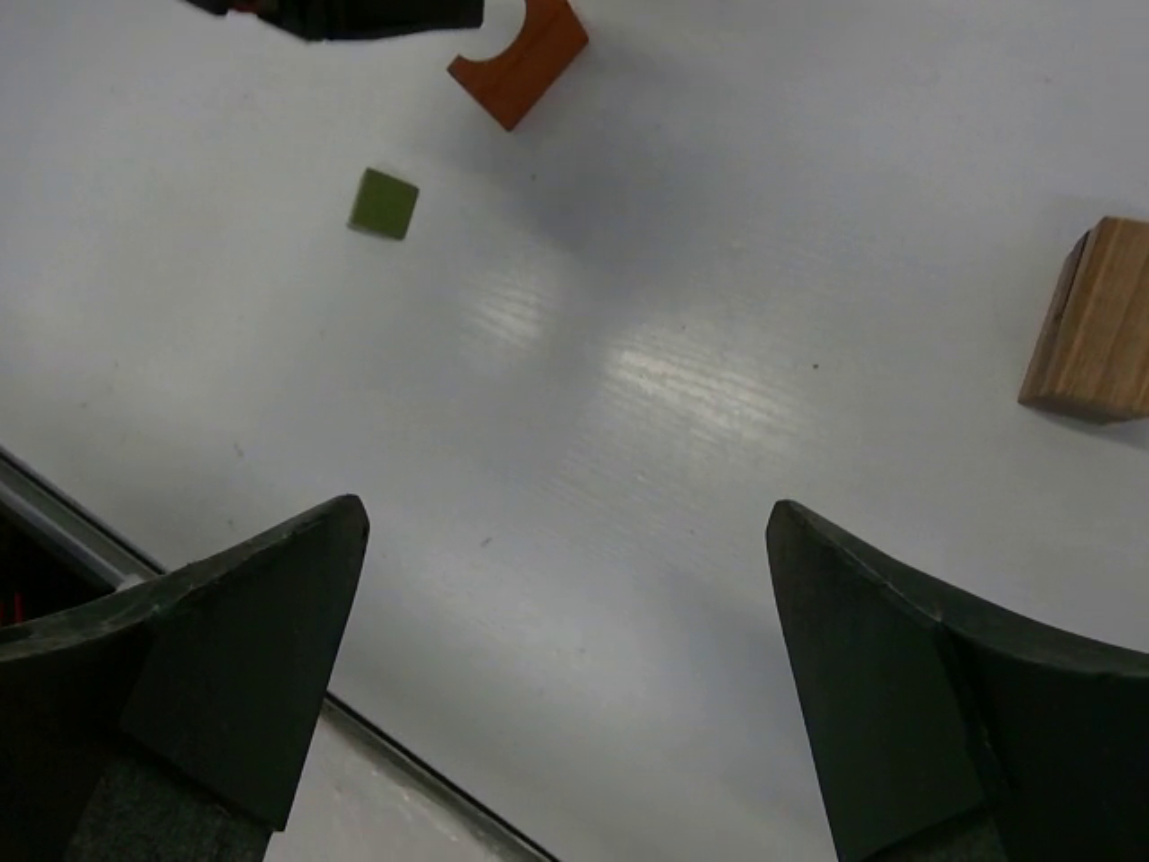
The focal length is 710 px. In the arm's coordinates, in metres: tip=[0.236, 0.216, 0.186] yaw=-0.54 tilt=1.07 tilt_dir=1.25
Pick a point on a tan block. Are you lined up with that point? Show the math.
Tan block: pixel (1090, 318)
Spot straight below the gripper: (720, 526)
Offset right in the picture ≈ 0.129 m
Offset up in the picture ≈ 0.065 m
Picture right, in the arm's axes = (cos(yaw), sin(yaw)) = (cos(-0.54), sin(-0.54)) = (0.858, -0.514)
Picture up, in the arm's axes = (-sin(yaw), cos(yaw)) = (0.514, 0.858)
Move = offset right · picture right + offset up · picture up = 0.129 · (0.858, -0.514) + 0.065 · (0.514, 0.858) = (0.144, -0.011) m
Target = tip + move = (0.236, 0.216) + (0.144, -0.011) = (0.380, 0.205) m
Length of the move = √(0.144² + (-0.011)²) = 0.144 m
Lined up (within 0.02 m)? 0.144 ≥ 0.02, so no
